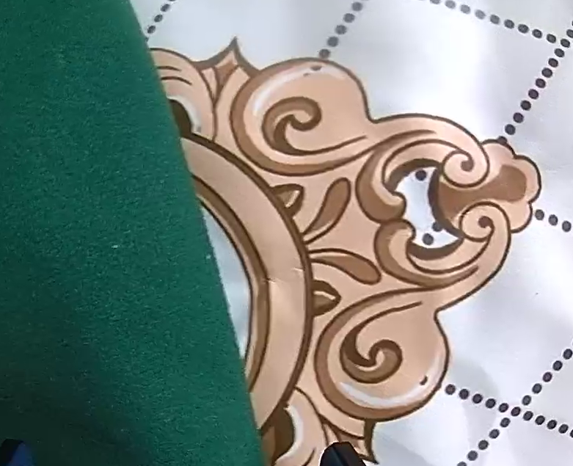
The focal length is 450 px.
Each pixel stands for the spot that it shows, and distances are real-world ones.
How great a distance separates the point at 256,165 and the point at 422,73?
0.253ft

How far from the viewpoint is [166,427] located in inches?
4.57

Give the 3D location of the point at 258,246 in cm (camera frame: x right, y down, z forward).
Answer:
(-1.1, 0.6, 17.6)

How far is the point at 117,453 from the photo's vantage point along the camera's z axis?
4.38 inches

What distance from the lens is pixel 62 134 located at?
0.394 feet

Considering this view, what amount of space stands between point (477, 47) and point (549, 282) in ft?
0.303

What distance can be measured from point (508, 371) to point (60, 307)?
161mm

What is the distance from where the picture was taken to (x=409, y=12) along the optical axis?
16.2cm

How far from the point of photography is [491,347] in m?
0.156

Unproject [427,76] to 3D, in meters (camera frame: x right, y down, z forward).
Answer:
(0.057, -0.062, 0.161)

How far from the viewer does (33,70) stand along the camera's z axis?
0.120 meters

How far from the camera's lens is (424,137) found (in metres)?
0.162

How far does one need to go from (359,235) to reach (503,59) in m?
0.096

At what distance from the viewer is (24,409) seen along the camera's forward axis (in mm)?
107

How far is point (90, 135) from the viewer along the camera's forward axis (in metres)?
0.123

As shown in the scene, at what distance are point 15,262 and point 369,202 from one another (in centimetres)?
12.3

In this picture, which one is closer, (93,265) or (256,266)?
(93,265)

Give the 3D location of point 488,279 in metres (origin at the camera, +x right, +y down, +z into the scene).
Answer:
(0.077, 0.014, 0.157)

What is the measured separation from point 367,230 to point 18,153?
12.3 cm

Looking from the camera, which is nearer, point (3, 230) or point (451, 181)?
point (3, 230)

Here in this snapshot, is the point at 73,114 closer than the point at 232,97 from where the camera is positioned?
Yes
